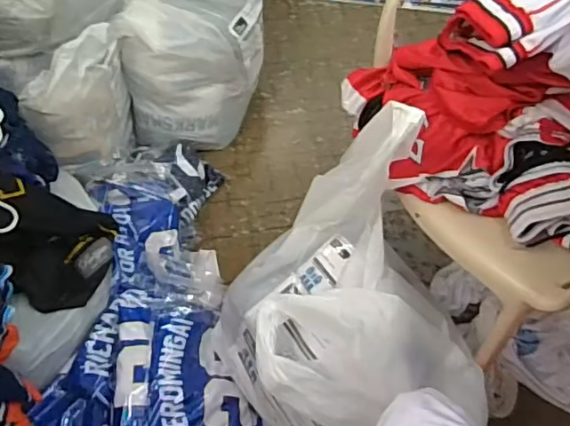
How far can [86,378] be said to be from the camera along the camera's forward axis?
102.3 centimetres

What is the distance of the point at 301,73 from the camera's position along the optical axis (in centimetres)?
174.6

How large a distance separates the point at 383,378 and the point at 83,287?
0.63 m

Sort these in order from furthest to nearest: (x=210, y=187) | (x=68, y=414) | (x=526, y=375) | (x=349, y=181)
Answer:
(x=210, y=187), (x=526, y=375), (x=68, y=414), (x=349, y=181)

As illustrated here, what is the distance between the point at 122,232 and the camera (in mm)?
1222

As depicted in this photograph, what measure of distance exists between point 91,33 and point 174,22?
0.20 m

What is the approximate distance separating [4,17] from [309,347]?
2.831 feet

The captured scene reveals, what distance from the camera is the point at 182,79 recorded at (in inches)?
52.89

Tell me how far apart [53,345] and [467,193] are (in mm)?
797

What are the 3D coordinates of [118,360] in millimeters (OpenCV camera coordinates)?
(-310, 276, 1022)

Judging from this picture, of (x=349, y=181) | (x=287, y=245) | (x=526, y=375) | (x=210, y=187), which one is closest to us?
(x=349, y=181)

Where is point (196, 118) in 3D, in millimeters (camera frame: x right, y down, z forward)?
(-232, -246, 1439)

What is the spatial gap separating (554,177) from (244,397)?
651 millimetres

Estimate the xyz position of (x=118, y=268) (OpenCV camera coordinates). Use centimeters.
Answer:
(-36.0, 12.0, 118.7)

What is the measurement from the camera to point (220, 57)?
53.59 inches

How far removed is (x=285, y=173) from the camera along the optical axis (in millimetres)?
1491

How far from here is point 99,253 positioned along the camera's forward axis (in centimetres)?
112.9

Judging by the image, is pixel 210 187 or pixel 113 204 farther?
pixel 210 187

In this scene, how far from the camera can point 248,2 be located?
57.86 inches

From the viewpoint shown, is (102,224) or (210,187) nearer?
(102,224)

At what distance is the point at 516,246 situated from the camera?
813mm

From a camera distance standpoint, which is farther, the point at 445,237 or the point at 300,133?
the point at 300,133

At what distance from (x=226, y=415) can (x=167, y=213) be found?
18.65 inches
